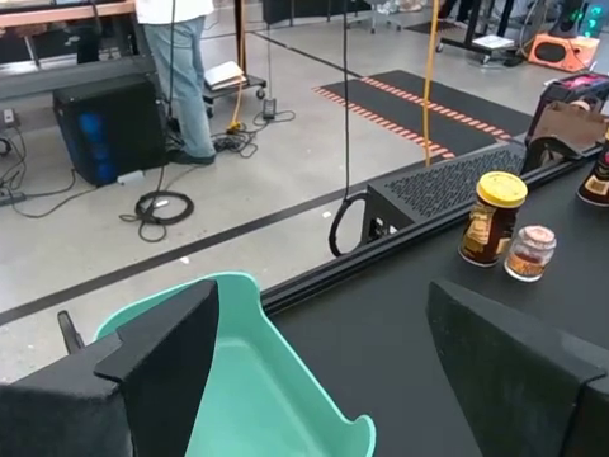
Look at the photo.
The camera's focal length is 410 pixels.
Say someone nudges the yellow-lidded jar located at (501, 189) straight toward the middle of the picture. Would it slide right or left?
left
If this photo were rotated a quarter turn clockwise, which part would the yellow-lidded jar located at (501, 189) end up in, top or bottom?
bottom
